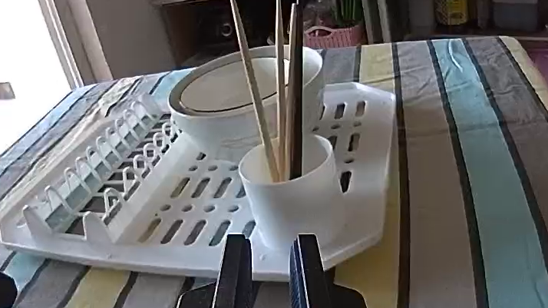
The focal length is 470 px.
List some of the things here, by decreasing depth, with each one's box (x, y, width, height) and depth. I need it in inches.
1. pink plastic basket: [305, 23, 60, 26]; 53.7 in
2. white bowl: [168, 46, 157, 116]; 18.4 in
3. white plastic cup: [239, 134, 105, 116]; 12.0 in

